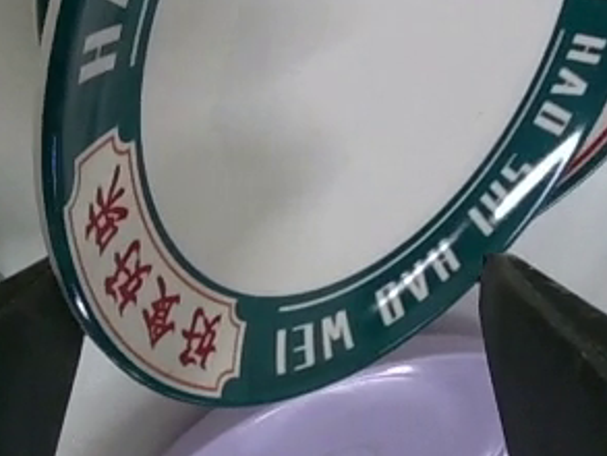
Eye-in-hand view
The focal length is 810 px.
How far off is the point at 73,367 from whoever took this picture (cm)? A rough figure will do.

15

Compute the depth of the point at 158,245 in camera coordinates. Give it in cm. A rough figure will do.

16

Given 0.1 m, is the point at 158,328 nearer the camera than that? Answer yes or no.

No

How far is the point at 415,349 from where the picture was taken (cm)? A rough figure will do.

29

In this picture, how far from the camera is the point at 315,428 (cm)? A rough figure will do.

32

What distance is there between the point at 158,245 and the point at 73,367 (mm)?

29

